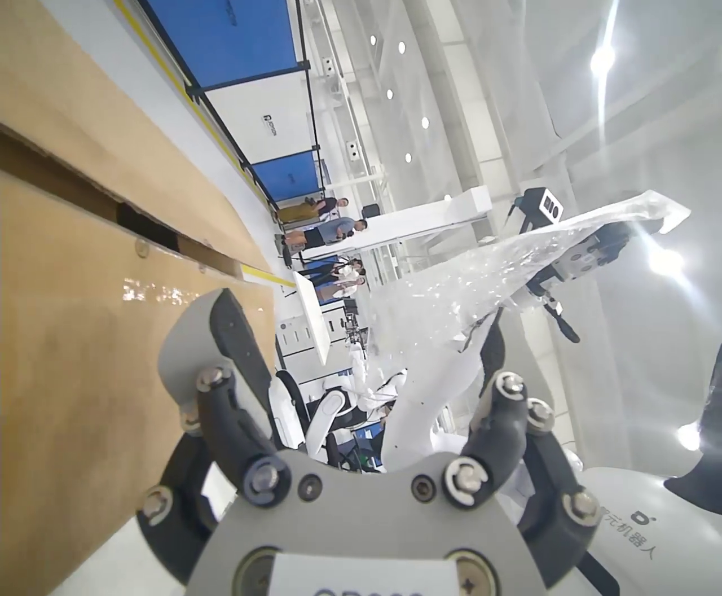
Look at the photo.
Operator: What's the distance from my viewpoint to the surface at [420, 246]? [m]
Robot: 6.652 m or so.
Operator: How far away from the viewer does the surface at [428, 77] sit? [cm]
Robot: 505.9 cm or so.
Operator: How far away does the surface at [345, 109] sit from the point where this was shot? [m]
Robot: It's roughly 5.534 m from the lens.
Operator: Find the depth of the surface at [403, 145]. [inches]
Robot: The camera is 245.2 in from the surface at [403, 145].
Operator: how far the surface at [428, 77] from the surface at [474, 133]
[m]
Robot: They're about 1.464 m apart.
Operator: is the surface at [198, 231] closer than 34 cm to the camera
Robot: yep
